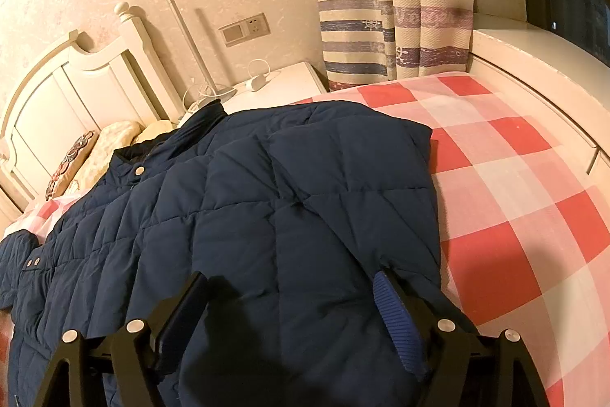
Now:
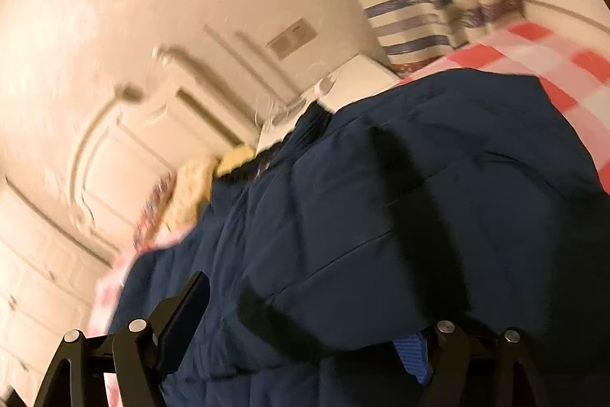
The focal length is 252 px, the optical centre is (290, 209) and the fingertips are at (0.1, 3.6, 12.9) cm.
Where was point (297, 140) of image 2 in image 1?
[182, 134]
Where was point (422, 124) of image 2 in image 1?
[265, 155]
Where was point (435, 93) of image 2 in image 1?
[308, 121]
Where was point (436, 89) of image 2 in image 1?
[312, 118]
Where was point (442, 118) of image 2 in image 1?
[281, 154]
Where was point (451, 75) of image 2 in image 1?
[337, 106]
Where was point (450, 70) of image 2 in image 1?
[342, 101]
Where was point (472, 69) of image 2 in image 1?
[363, 106]
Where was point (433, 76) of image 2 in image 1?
[324, 103]
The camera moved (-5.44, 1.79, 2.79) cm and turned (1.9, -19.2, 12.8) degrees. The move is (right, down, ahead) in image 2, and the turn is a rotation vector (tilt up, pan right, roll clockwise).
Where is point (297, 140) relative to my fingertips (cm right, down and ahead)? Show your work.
Match in image 1: (182, 134)
Lens distortion: too large to triangulate
Depth ≈ 25.8 cm
Right of the camera ≈ 0.7 cm
Down from the camera ≈ -7.3 cm
Offset = (right, down, depth) − fingertips = (0.7, -7.3, 25.8) − (0.1, 3.6, 12.9) = (0.6, -10.9, 12.9) cm
Between the fingers? no
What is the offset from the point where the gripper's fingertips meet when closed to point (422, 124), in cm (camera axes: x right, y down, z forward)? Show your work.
Match in image 1: (265, 155)
Lens distortion: too large to triangulate
Depth ≈ 14.0 cm
Right of the camera ≈ 8.5 cm
Down from the camera ≈ -5.5 cm
Offset = (right, down, depth) − fingertips = (8.5, -5.5, 14.0) − (0.1, 3.6, 12.9) = (8.4, -9.1, 1.1) cm
Between the fingers? no
